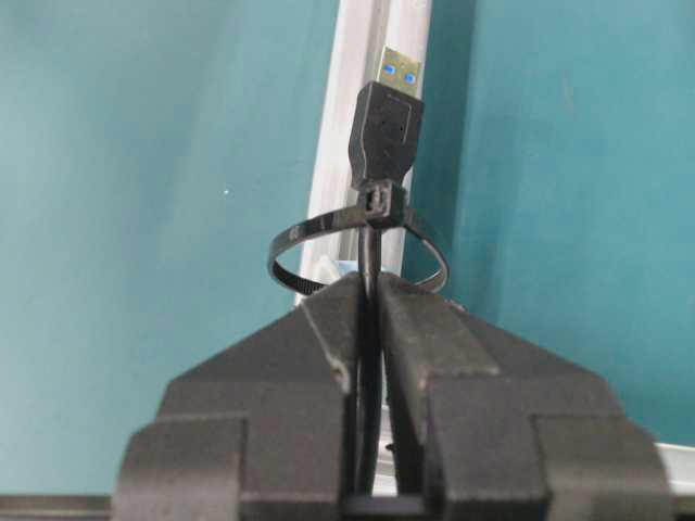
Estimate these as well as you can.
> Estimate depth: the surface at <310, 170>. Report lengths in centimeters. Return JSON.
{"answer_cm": 24.5}
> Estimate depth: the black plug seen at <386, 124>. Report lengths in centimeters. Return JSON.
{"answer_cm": 14.7}
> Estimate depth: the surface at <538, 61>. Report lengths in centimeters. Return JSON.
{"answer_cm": 26.4}
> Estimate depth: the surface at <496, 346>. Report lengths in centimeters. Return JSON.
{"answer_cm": 10.5}
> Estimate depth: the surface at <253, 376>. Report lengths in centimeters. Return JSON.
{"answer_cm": 9.6}
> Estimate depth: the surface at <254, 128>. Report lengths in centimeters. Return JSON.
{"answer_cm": 24.8}
